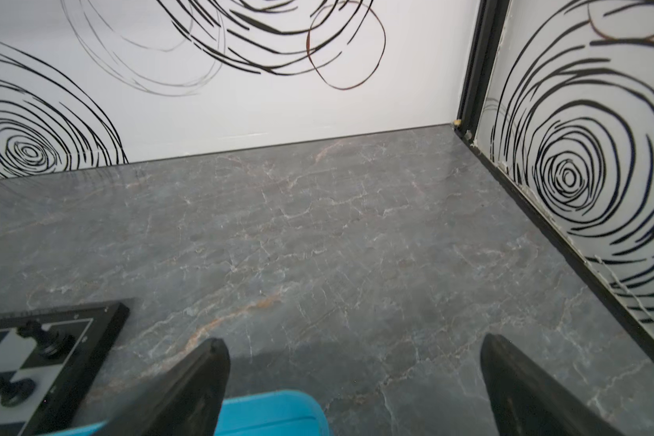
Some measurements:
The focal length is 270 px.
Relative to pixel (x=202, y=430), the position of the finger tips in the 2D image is higher.
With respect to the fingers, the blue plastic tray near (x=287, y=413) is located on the left.
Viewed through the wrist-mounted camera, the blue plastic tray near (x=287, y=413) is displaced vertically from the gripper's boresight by 9.3 centimeters down.
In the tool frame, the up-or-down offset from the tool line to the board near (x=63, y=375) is 10.2 centimeters down.
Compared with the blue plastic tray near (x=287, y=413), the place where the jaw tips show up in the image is higher.
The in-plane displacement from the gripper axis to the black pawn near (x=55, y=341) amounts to 22.1 centimeters left and 9.1 centimeters down.
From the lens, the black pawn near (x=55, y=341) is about 19.8 centimeters away.
